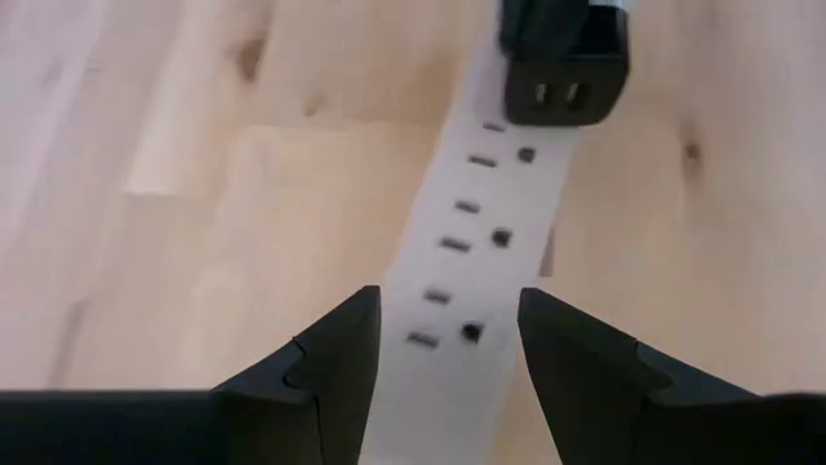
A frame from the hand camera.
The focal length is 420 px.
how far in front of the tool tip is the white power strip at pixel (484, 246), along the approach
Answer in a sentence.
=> Along the gripper's pointing direction, the white power strip at pixel (484, 246) lies ahead of the fingertips by 4cm.
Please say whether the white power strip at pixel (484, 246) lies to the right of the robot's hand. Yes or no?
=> Yes
